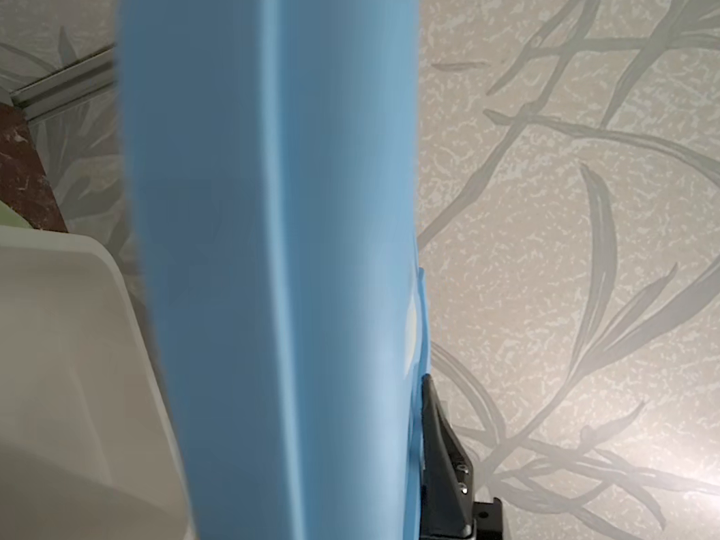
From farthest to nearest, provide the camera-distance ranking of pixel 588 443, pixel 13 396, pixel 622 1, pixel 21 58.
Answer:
pixel 588 443 > pixel 622 1 > pixel 21 58 > pixel 13 396

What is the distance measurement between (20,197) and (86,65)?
0.198 m

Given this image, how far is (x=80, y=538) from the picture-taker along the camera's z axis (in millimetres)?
332

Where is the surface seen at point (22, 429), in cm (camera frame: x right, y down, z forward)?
(-27.2, 12.0, 33.8)

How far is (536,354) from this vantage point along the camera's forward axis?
0.675 metres

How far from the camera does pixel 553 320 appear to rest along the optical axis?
672mm

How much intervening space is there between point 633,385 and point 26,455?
0.739 meters

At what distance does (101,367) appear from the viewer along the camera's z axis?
34.6cm

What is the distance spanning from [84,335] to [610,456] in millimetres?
708

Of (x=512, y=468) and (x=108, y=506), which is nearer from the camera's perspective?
(x=108, y=506)

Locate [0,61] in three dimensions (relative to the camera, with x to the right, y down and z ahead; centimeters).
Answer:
(-43.5, -23.5, 53.1)

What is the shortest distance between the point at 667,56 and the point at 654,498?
0.573 m

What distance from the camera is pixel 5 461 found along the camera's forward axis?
337 millimetres

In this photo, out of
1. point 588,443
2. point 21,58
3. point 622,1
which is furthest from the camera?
point 588,443

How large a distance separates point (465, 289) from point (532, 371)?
0.487 feet

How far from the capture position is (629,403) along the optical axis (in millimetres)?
684

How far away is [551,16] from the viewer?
0.638 metres

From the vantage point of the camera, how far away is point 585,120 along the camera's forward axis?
25.60 inches

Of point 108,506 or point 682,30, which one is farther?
point 682,30

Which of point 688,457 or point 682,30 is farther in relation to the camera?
point 688,457

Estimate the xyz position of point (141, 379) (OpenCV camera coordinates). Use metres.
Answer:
(-0.175, 0.082, 0.347)

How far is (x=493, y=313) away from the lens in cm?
66.9

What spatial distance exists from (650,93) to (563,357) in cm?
34.3
